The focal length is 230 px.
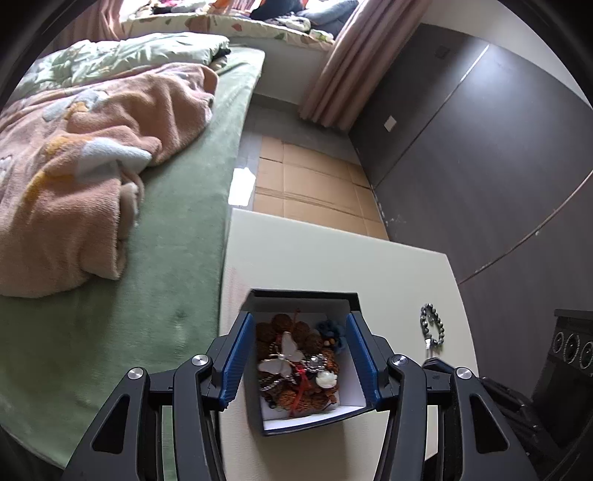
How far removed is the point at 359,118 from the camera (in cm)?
150.6

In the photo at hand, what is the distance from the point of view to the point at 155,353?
16.8 cm

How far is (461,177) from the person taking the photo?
711 millimetres

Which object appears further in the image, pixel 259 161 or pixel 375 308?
pixel 259 161

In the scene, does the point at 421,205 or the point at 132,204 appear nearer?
the point at 132,204

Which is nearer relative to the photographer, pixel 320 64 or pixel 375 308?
pixel 375 308

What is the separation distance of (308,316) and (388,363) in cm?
14.7

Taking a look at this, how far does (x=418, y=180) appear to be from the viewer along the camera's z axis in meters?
0.947

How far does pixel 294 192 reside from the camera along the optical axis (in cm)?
104.0

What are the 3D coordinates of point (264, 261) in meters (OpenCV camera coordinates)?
(-0.040, 0.005, 0.265)

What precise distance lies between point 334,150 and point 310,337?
4.836 ft

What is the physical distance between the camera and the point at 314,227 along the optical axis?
324 mm

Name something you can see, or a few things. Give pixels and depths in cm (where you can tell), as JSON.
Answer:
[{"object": "green bed", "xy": [166, 277], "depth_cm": 20.9}, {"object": "dark jewelry box", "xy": [301, 296], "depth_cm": 20.0}, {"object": "dark beaded bracelet", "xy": [431, 327]}, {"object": "white butterfly ornament", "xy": [283, 355], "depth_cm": 18.1}, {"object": "pink blanket", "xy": [74, 167]}]

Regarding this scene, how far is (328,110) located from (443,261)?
4.609 ft

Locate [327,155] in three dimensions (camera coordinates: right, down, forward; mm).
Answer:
(188, -647, 1345)

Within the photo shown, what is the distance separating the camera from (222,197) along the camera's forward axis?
11.68 inches

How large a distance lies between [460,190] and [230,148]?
2.800ft

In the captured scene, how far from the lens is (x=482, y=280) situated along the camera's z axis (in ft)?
1.972
